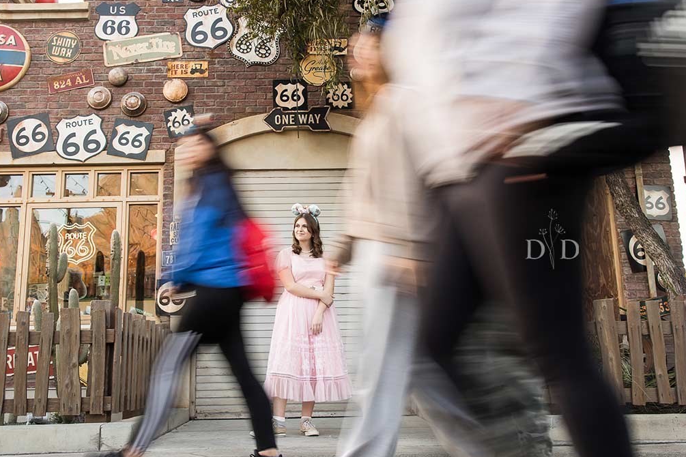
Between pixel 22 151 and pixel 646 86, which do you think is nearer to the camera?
pixel 646 86

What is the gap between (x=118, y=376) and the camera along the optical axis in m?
5.05

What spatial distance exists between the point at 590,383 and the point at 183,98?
8.28 metres

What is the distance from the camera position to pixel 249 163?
868cm

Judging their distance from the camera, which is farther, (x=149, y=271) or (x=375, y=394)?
(x=149, y=271)

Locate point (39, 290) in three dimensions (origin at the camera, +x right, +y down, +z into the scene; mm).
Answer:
(-4073, 830, 8491)

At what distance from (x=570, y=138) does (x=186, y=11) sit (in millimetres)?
8810

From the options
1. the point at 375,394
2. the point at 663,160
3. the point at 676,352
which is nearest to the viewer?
the point at 375,394

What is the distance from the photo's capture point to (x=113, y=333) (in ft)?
16.7

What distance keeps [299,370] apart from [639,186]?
584cm

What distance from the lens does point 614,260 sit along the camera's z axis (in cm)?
880

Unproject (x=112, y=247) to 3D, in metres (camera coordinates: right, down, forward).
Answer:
(-2.32, 0.20, 6.40)

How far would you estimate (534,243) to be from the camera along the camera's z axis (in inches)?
56.0

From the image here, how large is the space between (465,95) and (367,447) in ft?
3.90

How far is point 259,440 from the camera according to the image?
323 centimetres

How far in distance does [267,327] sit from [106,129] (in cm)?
354

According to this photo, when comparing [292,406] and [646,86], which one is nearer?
[646,86]

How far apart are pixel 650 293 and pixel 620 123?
813 cm

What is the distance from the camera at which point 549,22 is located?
4.69 ft

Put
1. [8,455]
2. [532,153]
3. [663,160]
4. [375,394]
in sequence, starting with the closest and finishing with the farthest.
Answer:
[532,153] < [375,394] < [8,455] < [663,160]

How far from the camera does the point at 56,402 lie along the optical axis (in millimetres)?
4971

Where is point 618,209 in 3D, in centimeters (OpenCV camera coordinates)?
(309, -22, 729)

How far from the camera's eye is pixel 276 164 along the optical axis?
8672 mm
